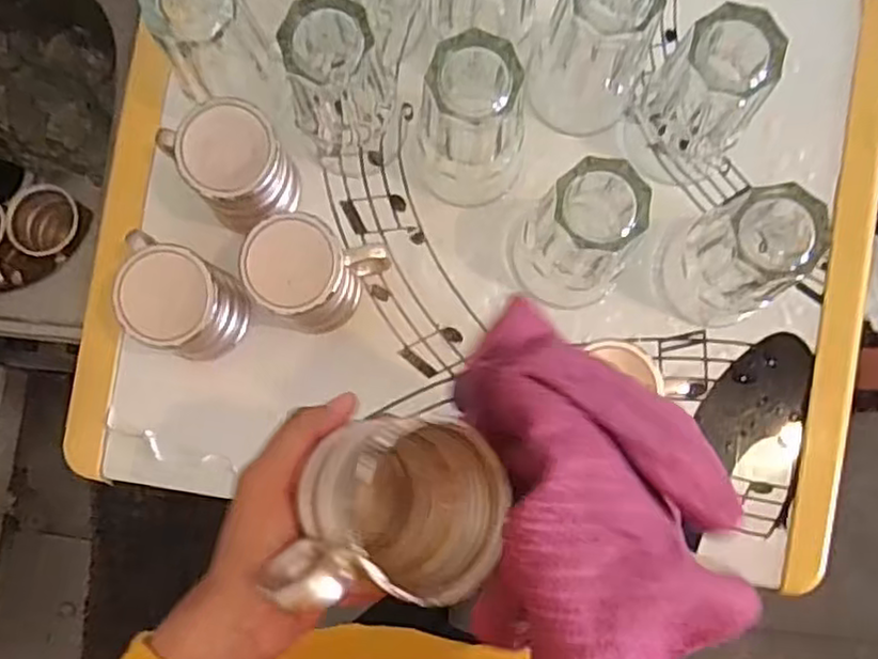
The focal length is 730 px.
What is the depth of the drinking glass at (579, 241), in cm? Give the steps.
Edges: (637, 172), (531, 296)
Real size ≈ 11.8 cm
Size in pixels = √((637 − 531)² + (296 − 172)²) = 163 px
Distance from the camera = focal length × real size / size in pixels = 730 × 11.8 / 163 = 52.8 cm
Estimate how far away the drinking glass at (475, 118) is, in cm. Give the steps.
Edges: (482, 30), (460, 207)
Real size ≈ 13.1 cm
Size in pixels = √((482 − 460)² + (207 − 30)²) = 178 px
Distance from the camera = focal length × real size / size in pixels = 730 × 13.1 / 178 = 53.7 cm
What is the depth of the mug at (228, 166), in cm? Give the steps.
Edges: (196, 105), (275, 214)
Real size ≈ 10.3 cm
Size in pixels = √((275 − 196)² + (214 − 105)²) = 135 px
Distance from the camera = focal length × real size / size in pixels = 730 × 10.3 / 135 = 55.7 cm
